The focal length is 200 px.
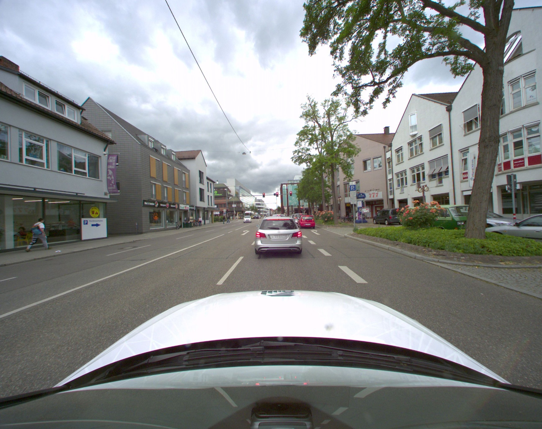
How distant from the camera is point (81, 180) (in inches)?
567

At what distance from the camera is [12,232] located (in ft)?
35.7

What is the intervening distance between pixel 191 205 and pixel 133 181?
1237 cm

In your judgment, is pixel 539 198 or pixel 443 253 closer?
pixel 443 253

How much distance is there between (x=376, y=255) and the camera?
7.27 m

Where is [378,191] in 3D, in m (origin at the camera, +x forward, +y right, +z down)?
(35.03, 17.87, -3.68)

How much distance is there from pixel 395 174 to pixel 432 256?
90.5 ft

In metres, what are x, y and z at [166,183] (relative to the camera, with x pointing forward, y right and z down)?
(25.14, -13.43, -3.61)

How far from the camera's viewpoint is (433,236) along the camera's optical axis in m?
7.72

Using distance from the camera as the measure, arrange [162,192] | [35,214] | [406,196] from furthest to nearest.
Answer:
[406,196]
[162,192]
[35,214]

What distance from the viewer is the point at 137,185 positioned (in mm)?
20476

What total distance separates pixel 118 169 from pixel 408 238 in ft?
81.9

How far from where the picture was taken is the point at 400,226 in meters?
10.9

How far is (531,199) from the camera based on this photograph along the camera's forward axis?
1690cm

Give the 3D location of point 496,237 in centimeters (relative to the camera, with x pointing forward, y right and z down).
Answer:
(665, 728, 79)

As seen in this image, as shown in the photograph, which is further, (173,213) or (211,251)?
(173,213)

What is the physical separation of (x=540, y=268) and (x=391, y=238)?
4.53m

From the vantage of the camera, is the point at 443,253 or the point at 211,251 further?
the point at 211,251

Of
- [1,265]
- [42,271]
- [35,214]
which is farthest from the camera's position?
[35,214]

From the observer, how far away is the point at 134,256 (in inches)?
314

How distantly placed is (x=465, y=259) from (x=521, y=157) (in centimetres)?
1546

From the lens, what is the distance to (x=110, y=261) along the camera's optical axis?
723cm

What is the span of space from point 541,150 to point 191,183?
38.5 metres
